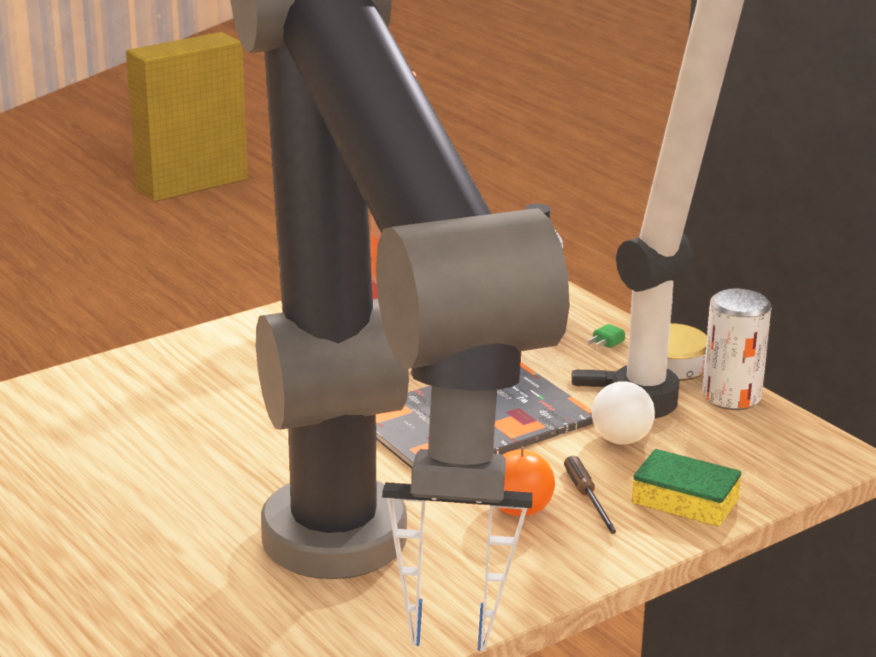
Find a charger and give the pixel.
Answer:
[607, 336]

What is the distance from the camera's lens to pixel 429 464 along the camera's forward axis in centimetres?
131.3

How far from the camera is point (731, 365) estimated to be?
1.898 meters

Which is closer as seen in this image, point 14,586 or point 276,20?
point 276,20

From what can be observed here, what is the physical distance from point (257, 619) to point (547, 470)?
1.078 feet

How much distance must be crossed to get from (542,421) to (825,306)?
25.14 inches

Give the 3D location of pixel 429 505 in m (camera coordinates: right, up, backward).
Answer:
(-0.009, -0.178, -1.746)

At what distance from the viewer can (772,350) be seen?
2.459m

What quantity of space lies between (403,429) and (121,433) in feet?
1.000

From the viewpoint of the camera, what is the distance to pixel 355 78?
4.510 feet

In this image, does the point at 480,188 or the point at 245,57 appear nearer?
the point at 480,188

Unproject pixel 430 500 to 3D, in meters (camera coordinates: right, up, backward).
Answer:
(-0.006, -0.131, -1.328)

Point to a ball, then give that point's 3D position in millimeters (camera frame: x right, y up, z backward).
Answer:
[623, 412], at (194, -88, -1817)

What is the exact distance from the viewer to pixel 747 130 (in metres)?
2.386

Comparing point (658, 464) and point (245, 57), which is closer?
point (658, 464)

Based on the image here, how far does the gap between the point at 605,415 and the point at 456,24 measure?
4.791 meters

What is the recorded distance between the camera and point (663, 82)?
5.876m

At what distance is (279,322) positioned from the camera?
5.113 feet

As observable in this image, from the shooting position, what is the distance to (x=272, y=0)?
142.7cm
